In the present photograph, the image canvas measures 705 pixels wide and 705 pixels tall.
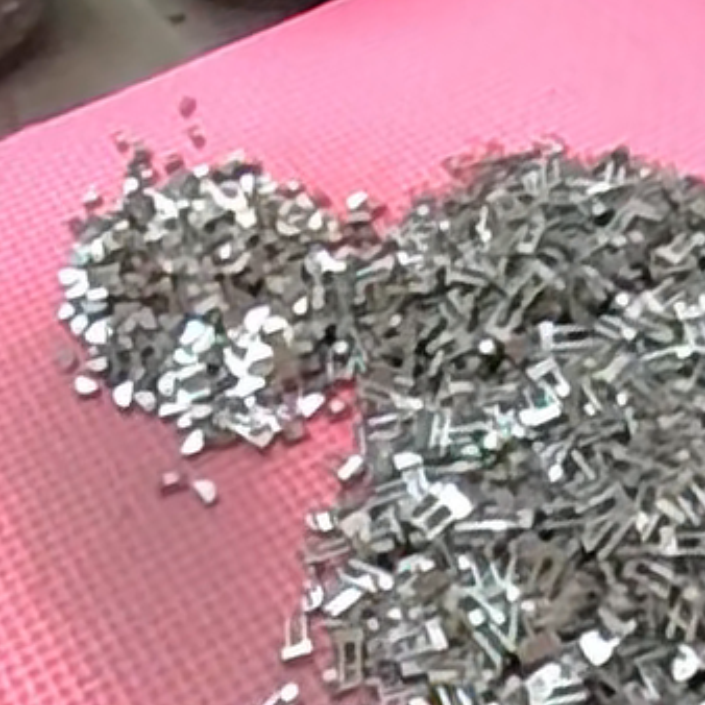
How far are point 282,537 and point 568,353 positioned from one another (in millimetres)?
72

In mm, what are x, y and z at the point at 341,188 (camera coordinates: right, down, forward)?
(-3, -43, 377)

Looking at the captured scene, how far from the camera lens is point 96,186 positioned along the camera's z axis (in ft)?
1.27

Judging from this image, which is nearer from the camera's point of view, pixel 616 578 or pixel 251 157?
pixel 616 578

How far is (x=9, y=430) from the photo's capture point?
34.0 centimetres

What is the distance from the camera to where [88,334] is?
0.35 metres

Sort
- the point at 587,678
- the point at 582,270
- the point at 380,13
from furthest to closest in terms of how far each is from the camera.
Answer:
1. the point at 380,13
2. the point at 582,270
3. the point at 587,678

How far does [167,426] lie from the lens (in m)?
0.34

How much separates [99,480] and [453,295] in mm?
89

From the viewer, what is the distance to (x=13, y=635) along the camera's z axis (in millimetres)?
307

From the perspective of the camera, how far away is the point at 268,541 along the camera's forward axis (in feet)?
1.03

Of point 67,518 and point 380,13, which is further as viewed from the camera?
point 380,13

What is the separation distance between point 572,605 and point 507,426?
0.130ft

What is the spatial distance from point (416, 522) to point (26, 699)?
0.08 metres

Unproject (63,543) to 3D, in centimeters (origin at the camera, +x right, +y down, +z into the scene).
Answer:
(-6.2, 4.0, 31.9)

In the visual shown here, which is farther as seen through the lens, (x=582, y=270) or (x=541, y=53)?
(x=541, y=53)

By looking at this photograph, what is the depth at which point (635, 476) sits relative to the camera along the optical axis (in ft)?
0.95

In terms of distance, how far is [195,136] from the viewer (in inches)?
15.61

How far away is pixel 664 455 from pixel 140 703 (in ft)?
0.37

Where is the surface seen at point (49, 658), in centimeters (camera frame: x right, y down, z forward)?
(-6.1, 6.1, 30.3)

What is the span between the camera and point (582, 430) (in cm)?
29.6

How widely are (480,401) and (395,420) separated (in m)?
0.02

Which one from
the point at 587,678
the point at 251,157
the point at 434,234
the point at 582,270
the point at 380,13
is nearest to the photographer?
the point at 587,678
